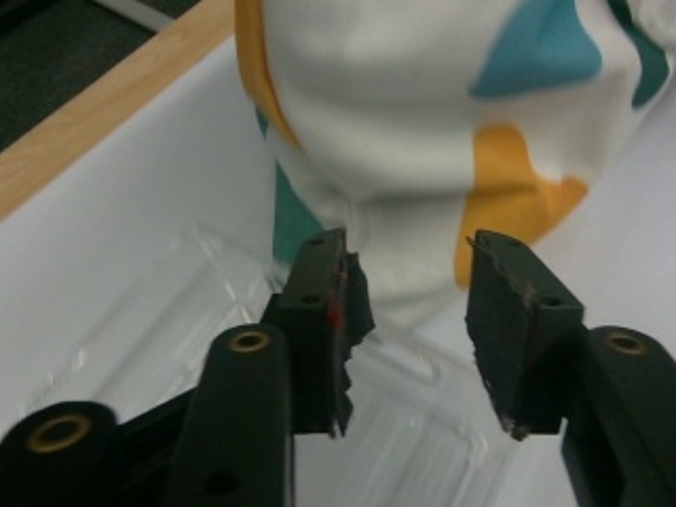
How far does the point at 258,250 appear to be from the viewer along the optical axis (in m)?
0.29

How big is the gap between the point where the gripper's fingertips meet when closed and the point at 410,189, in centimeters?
9.9

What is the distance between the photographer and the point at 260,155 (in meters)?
0.32

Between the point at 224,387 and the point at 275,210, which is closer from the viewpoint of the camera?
the point at 224,387

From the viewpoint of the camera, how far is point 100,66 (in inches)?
55.17

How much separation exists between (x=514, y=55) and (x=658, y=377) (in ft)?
0.52

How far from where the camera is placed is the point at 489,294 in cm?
9.2

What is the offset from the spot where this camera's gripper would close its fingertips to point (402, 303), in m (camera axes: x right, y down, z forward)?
(0.017, 0.018, 0.125)

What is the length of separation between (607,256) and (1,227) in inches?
15.07

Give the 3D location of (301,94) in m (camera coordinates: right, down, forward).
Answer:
(-0.015, -0.066, 0.192)

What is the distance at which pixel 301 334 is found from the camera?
0.08 m

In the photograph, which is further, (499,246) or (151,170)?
(151,170)

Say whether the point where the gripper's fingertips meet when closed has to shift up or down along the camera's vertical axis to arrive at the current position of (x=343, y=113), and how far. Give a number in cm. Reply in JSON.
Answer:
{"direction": "up", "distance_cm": 6.6}

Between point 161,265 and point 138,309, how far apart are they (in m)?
0.03

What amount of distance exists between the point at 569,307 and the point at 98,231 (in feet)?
0.99

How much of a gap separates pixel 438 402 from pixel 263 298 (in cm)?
11.3

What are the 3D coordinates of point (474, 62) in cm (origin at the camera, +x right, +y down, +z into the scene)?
(5.4, -7.6, 18.0)

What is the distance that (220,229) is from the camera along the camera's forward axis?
0.30 metres

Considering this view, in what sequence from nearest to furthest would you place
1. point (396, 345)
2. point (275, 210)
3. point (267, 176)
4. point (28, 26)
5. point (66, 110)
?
point (396, 345) → point (275, 210) → point (267, 176) → point (66, 110) → point (28, 26)

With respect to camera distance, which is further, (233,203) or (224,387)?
(233,203)

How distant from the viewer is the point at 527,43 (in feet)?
0.59

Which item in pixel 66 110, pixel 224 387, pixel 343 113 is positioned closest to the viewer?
pixel 224 387

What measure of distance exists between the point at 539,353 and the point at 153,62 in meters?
0.44

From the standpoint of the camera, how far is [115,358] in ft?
0.85

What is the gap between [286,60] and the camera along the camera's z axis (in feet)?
0.61

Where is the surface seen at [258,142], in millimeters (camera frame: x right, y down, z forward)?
(-56, -79, 331)

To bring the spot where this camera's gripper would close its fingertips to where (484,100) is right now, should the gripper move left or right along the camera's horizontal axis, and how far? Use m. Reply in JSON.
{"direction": "right", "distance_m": 0.047}
